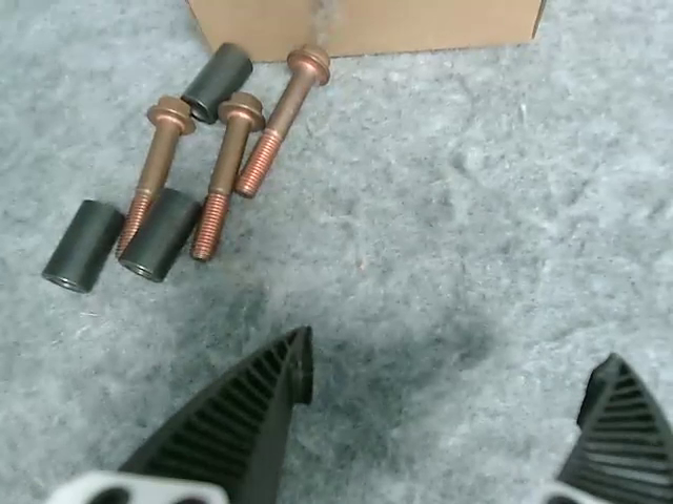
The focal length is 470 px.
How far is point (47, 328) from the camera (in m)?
0.184
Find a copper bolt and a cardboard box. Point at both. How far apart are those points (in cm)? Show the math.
Copper bolt: at (309, 60), depth ≈ 20.9 cm
Cardboard box: at (269, 26), depth ≈ 21.2 cm
Difference in the image plane ≈ 2.4 cm
Depth difference = 21.2 − 20.9 = 0.3 cm
Straight-line distance = √(difference in the image plane² + depth difference²) = √(2.4² + 0.3²) = 2.4 cm
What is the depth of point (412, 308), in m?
0.170
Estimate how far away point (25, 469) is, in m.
0.162
